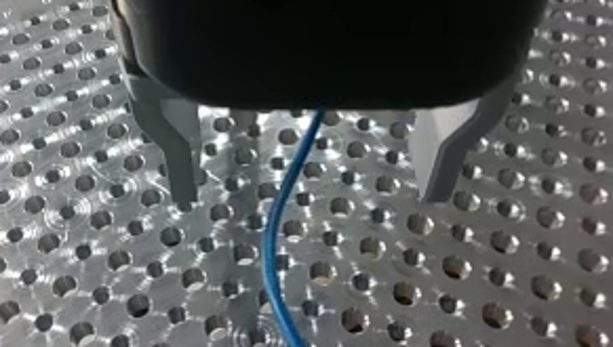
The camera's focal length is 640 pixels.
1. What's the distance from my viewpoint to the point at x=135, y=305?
~21.9 centimeters.
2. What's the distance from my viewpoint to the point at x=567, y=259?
~22.3 centimeters.
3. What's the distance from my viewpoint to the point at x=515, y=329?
~20.8 centimeters.
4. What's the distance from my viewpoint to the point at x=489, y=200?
~23.8 centimeters.
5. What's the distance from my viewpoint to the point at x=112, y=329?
~20.9 centimeters.
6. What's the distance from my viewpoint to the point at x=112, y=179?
~24.7 centimeters.
